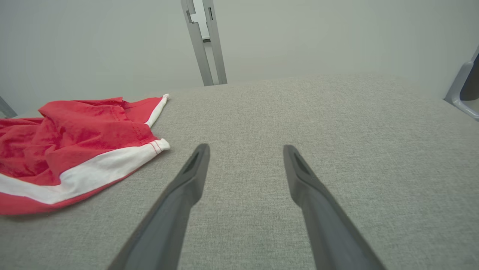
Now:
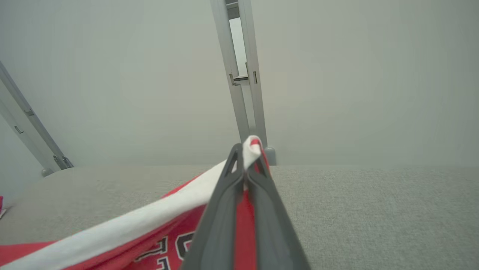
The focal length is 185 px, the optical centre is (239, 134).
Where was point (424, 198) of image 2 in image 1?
[328, 81]
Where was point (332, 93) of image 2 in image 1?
[278, 28]
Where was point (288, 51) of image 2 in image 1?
out of view
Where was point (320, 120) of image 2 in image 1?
[270, 55]
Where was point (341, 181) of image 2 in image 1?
[275, 80]
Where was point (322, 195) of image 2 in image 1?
[260, 86]
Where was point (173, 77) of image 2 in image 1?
[130, 16]
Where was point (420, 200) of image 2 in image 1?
[325, 81]
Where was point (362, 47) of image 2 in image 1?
out of view
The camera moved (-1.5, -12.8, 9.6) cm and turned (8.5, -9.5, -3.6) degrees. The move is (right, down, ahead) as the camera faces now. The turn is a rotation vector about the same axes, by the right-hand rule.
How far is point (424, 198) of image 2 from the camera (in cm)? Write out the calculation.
In image 1: (328, 81)
Lens distortion: too large to triangulate
Depth by eye ≈ 24.4 cm
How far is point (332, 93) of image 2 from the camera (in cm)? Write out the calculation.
In image 1: (278, 28)
Lens distortion: small
Corrected for the turn = (278, 28) rotated by (-8.5, 9.5, 3.6) degrees = (313, 61)
Parallax in y = 61 - 93 = -32 px
Pixels from centre = 61 - 134 = -73 px
Depth = (focal length × move down - pixels from centre × move ahead) / parallax = (185 × (-12.8) - (-73) × 9.6) / (-32) = (-2368 - (-700.8)) / (-32) = -1667.2 / (-32) = 52.1 cm
